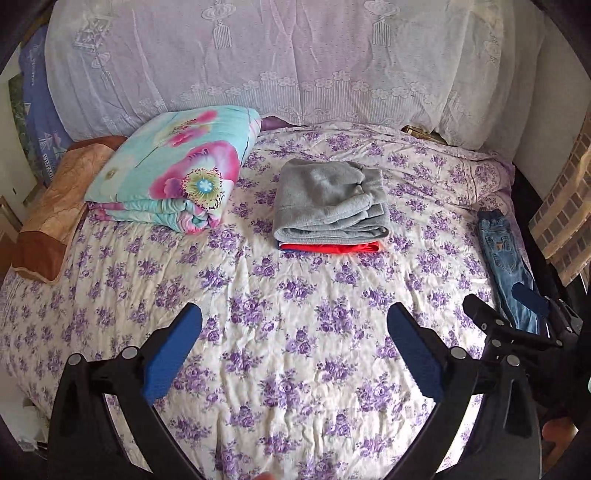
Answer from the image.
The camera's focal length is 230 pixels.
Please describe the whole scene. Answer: A bed with a white and purple floral sheet holds a folded grey item on top of something red, with a folded turquoise floral blanket and a brown pillow to the left. A piece of blue denim lies near the right edge of the bed, and a pale embroidered cloth hangs or drapes at the far end. Two black grippers with blue pads reach in from the bottom of the view.
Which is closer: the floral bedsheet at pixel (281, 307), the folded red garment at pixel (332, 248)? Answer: floral bedsheet
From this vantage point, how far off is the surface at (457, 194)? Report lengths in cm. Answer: 57.8
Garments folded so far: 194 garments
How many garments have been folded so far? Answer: 194 garments
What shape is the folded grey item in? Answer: Roughly rectangular
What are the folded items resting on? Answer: They are on a bed covered with a white sheet with purple flowers.
